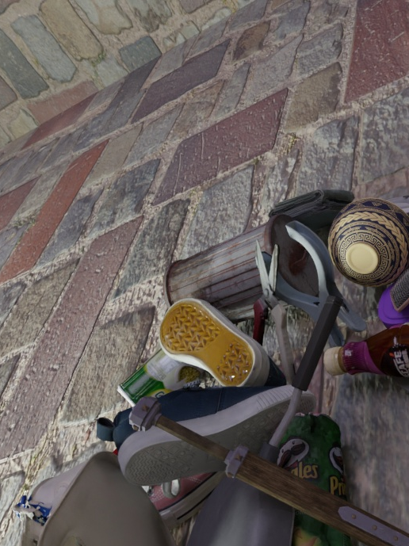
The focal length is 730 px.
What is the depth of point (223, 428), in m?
0.751
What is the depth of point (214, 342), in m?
0.903
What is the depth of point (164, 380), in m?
0.997
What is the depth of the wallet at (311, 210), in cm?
110.6
